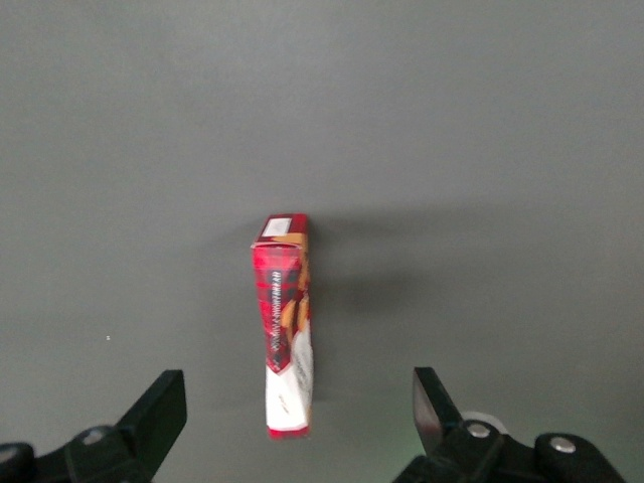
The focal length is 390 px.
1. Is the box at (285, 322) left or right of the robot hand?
left
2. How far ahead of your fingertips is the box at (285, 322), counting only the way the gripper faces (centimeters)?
18.2
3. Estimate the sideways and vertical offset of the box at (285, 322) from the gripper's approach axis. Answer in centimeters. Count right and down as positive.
-2.2, 4.6
